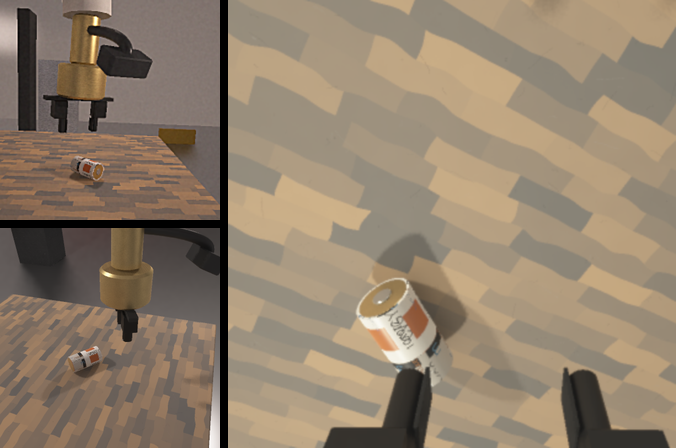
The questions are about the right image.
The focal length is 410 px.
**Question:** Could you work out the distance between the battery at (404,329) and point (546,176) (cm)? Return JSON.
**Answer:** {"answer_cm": 11.5}

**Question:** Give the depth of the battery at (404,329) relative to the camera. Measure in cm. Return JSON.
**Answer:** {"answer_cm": 23.5}

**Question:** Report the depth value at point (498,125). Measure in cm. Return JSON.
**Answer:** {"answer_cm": 20.4}

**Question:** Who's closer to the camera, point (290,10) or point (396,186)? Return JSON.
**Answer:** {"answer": "point (290,10)"}

